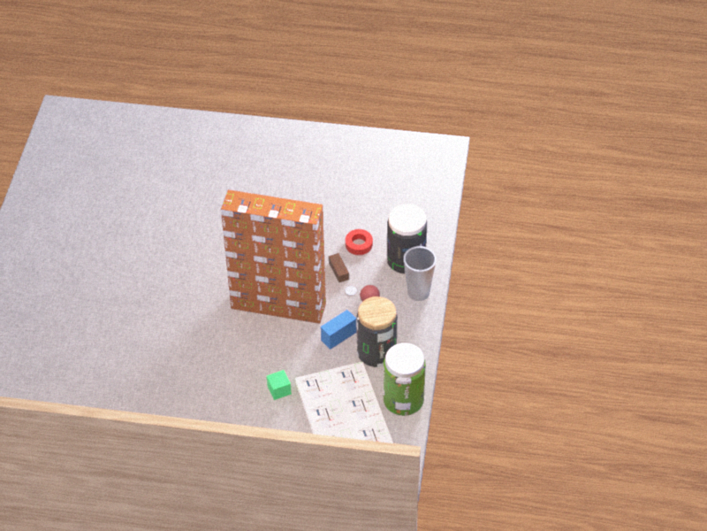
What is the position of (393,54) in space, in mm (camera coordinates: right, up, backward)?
(129, 678, -5176)

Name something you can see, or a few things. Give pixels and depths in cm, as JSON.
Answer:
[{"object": "jar", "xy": [405, 234], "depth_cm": 333.1}]

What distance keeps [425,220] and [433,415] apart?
104.4cm

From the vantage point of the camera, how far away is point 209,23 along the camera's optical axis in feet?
17.317

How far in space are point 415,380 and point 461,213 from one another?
5.496ft

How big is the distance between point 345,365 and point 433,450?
39.43 inches

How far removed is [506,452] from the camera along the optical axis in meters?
4.188

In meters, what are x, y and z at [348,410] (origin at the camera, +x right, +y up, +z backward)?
(-0.010, -0.286, -3.187)

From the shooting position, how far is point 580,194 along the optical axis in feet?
15.670

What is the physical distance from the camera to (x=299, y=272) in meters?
3.230

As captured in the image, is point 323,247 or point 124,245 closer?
point 323,247

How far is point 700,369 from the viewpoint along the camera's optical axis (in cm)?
435.7

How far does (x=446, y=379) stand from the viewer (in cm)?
434.1

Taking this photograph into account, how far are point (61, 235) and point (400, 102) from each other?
1.773 metres

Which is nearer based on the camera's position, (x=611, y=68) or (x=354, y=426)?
(x=354, y=426)

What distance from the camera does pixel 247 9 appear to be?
532.3 centimetres

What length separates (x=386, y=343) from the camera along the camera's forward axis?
10.542ft

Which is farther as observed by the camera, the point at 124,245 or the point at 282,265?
the point at 124,245
